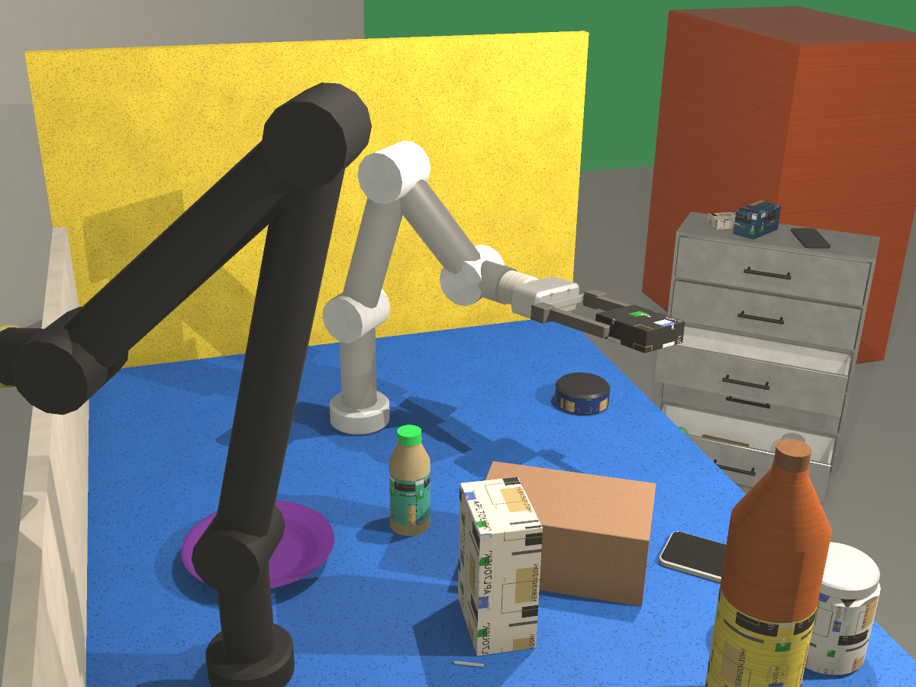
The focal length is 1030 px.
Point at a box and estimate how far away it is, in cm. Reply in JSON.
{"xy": [498, 565], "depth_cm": 106.0}
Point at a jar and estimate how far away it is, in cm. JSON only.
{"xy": [843, 611], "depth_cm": 104.4}
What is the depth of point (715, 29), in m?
3.631
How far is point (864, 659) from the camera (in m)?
1.099
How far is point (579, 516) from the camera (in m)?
1.183
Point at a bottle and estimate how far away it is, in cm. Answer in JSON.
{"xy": [409, 483], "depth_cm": 126.8}
